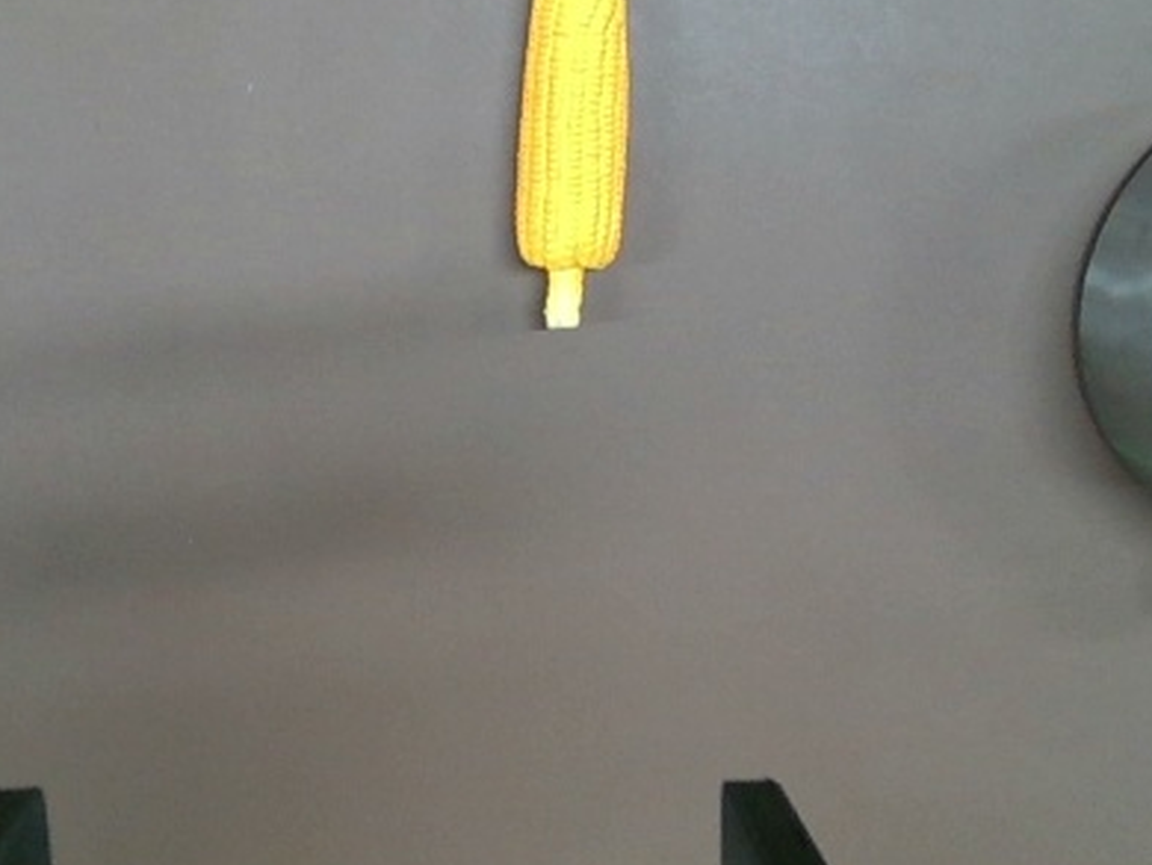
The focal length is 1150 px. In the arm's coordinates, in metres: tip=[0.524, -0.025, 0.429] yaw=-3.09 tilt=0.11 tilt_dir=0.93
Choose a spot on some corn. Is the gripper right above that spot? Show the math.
Corn: pixel (571, 134)
Going straight down, the gripper lands at: (495, 329)
Offset right in the image ≈ 0.037 m
Offset up in the image ≈ 0.097 m
Image right, in the arm's axes = (cos(yaw), sin(yaw)) = (cos(-3.09), sin(-3.09)) = (-0.999, -0.052)
Image up, in the arm's axes = (-sin(yaw), cos(yaw)) = (0.052, -0.999)
Move = offset right * image right + offset up * image up = 0.037 * (-0.999, -0.052) + 0.097 * (0.052, -0.999) = (-0.032, -0.099) m
Target = tip + move = (0.524, -0.025) + (-0.032, -0.099) = (0.492, -0.124) m
Length of the move = sqrt((-0.032)^2 + (-0.099)^2) = 0.104 m
Lined up (within 0.02 m)? 0.104 >= 0.02, so no
